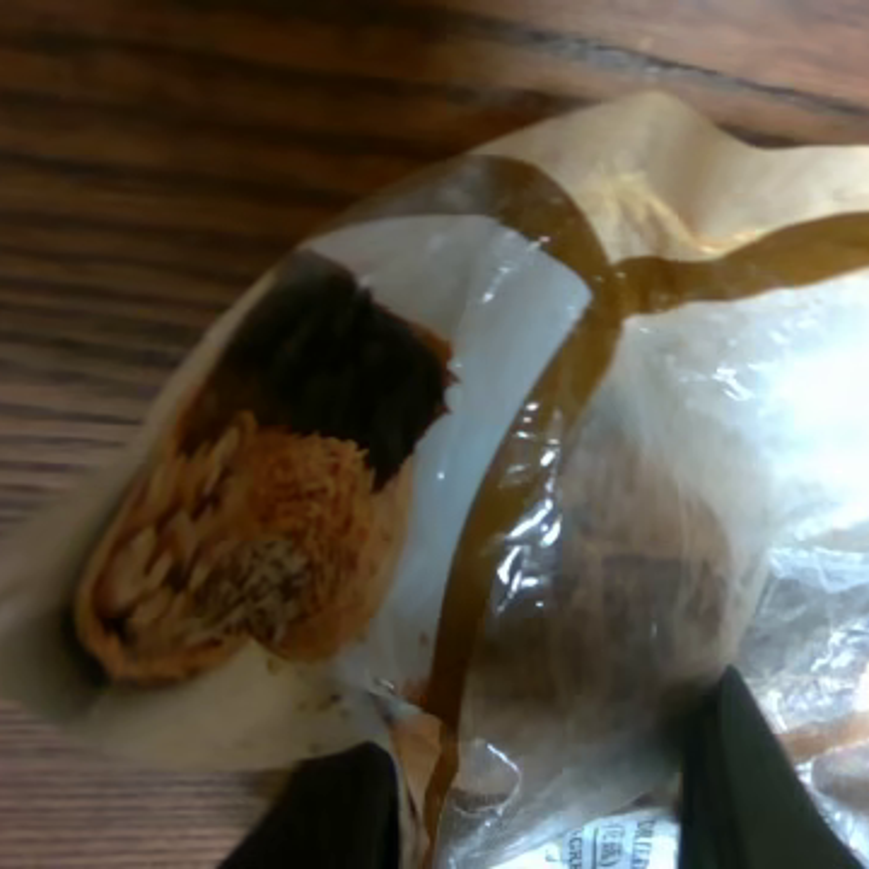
[request] Need the left-right offset of the packet seen at (681, 401) wrt the fingertips. Give it in inches. Leave out the unit. Use signs: + is right.
[reply] 0.7
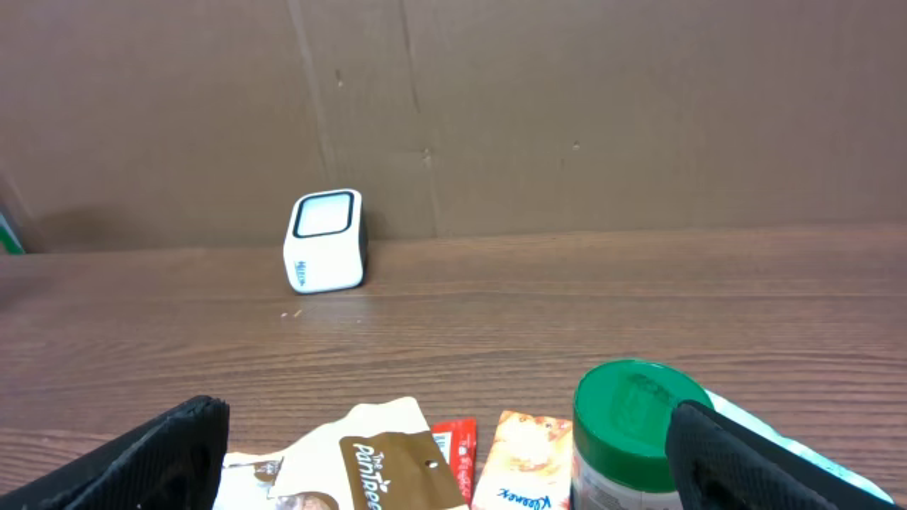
[request] Need the left-right offset of the Pantree pouch seen at (366, 465) wrt the fingertips. Give it in inches. Leave out the unit. Positive means right.
[reply] -2.1
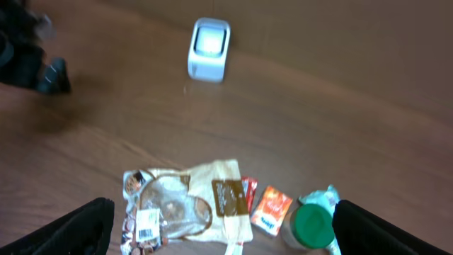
[request] Need the left-right offset of the Pantree pouch seen at (187, 205) wrt the fingertips. Give it in inches. Leave out the unit. Count right as positive.
[reply] -2.7
